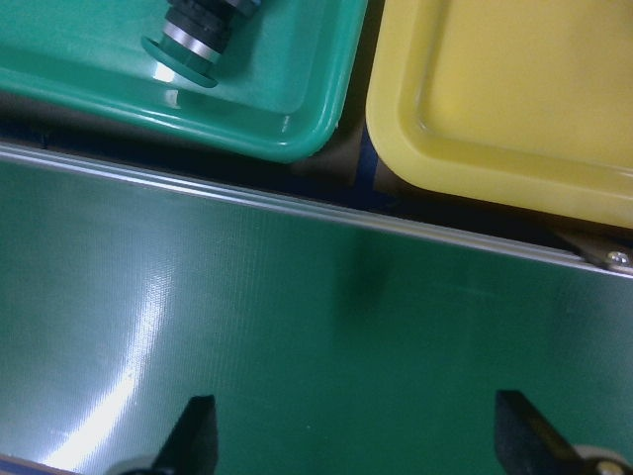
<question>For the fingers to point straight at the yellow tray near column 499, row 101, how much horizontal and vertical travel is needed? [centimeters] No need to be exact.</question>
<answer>Needs 8 cm to the right and 12 cm up to point at the yellow tray near column 499, row 101.</answer>
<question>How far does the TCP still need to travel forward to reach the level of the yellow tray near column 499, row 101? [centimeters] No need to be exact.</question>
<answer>The yellow tray near column 499, row 101 is 7 cm ahead.</answer>
